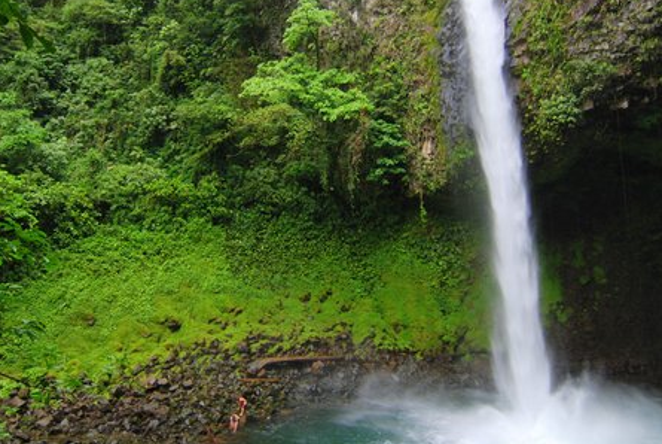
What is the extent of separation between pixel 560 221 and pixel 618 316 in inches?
81.2

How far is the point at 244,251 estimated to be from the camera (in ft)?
38.6

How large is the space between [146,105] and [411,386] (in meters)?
10.6

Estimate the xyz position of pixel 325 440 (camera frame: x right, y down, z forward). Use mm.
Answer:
(-98, 3186, 7966)

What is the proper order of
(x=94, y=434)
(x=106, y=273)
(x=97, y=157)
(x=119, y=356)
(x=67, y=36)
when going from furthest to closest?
1. (x=67, y=36)
2. (x=97, y=157)
3. (x=106, y=273)
4. (x=119, y=356)
5. (x=94, y=434)

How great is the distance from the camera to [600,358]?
1023 cm

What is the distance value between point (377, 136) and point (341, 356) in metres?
4.43

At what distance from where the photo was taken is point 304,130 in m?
11.5

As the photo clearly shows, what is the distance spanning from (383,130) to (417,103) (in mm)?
883

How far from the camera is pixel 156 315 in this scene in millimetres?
10249

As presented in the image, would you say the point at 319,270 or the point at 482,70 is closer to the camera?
the point at 482,70

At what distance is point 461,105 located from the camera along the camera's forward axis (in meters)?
10.0

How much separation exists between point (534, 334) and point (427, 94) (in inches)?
200

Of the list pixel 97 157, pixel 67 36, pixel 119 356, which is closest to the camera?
pixel 119 356

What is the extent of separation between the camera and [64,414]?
7.92m

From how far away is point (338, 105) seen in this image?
10.4m

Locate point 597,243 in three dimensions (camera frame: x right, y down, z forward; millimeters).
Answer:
(5282, 402, 10632)

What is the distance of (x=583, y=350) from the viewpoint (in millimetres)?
10280

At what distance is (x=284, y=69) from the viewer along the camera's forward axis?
462 inches

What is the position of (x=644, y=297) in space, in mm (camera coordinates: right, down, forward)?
(5988, 1407, 10329)

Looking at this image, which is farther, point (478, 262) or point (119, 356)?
point (478, 262)

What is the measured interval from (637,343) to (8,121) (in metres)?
14.2

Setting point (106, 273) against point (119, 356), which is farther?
point (106, 273)
